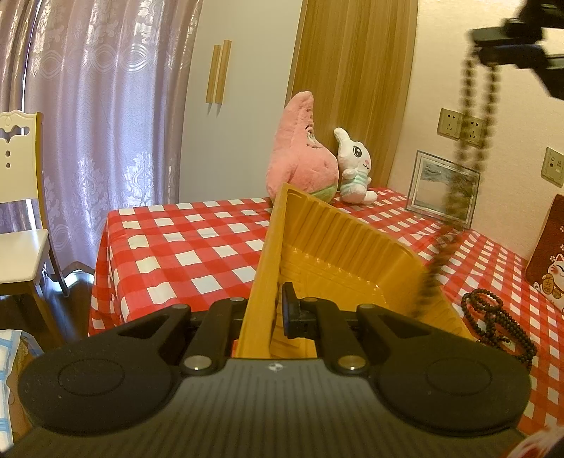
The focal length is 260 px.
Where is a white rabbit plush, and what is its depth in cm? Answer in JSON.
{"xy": [352, 169], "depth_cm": 60.9}
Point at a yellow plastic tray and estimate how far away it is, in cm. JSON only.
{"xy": [338, 253], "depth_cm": 32.8}
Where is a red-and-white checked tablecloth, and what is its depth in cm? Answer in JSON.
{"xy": [176, 253], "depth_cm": 32.8}
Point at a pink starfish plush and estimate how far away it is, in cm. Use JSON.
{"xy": [299, 155], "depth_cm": 47.8}
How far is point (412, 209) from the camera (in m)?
0.669
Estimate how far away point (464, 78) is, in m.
0.586
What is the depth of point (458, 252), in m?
0.494
